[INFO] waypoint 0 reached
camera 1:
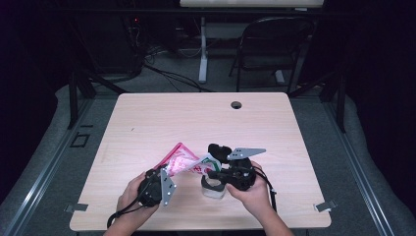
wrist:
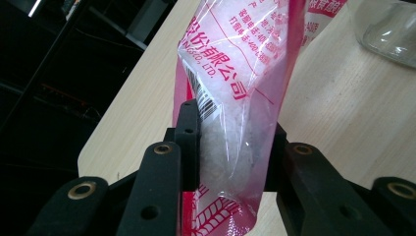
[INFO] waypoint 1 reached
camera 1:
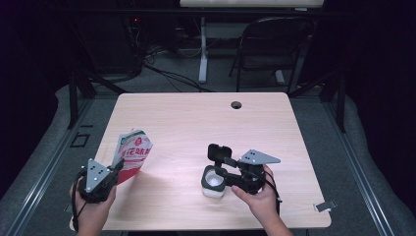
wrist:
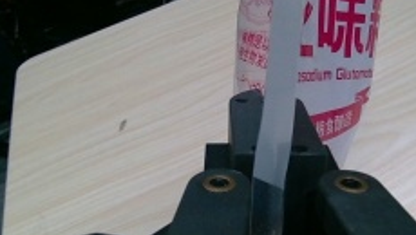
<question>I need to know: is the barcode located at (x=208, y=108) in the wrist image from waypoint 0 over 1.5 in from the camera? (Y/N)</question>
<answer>Y</answer>
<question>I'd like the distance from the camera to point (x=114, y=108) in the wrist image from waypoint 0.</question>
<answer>roughly 19.4 in</answer>
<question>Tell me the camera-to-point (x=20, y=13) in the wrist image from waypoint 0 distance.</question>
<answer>roughly 46.8 in</answer>
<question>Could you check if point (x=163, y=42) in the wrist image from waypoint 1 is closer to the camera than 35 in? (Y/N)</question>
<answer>Y</answer>
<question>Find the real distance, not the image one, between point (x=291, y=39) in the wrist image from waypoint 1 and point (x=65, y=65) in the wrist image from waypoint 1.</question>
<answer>roughly 17.7 in</answer>
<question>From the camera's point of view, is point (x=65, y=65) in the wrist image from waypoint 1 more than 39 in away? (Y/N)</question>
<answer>N</answer>
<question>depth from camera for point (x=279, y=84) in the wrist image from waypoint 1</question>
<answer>roughly 3.1 in</answer>
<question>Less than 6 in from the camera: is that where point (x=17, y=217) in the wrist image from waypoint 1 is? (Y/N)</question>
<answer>N</answer>
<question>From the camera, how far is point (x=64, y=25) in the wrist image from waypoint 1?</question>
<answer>roughly 68.6 in</answer>
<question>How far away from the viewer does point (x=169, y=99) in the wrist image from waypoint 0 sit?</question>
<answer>roughly 13.8 in</answer>
